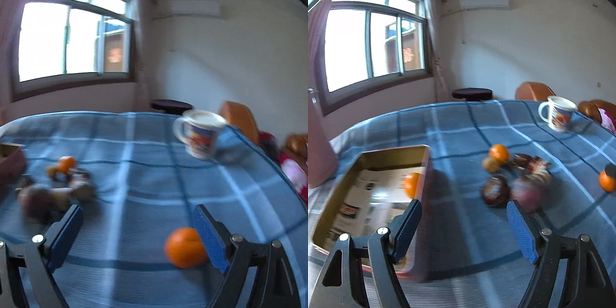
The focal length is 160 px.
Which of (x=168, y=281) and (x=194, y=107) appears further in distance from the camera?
(x=194, y=107)

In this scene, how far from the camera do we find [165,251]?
0.507 ft

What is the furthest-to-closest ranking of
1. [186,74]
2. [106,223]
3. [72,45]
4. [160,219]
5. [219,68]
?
[186,74] → [219,68] → [72,45] → [160,219] → [106,223]

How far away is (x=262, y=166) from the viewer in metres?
0.262

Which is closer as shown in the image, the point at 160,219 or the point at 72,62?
the point at 160,219

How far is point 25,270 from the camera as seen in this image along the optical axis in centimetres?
8.6

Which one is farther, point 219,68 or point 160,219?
point 219,68

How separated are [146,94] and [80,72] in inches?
46.34

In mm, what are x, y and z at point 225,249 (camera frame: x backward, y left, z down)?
(-61, -38, 46)

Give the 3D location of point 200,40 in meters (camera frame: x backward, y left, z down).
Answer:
(-1.860, -0.771, -1.767)

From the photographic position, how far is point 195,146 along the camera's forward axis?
1.161 feet

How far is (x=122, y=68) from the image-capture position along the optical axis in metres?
2.124

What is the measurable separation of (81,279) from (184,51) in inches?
106.31

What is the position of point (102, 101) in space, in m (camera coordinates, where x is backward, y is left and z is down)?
(-1.789, 0.632, -0.665)

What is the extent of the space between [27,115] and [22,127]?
872 mm

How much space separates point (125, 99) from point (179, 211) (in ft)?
7.381

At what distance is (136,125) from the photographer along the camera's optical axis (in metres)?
0.429

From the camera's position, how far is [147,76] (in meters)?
2.457

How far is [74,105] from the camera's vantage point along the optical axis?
1420 mm

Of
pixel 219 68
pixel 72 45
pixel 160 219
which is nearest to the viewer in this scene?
pixel 160 219

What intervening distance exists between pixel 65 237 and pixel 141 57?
2544mm

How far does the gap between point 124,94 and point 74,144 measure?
1.995 m

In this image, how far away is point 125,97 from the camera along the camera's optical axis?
2.188m
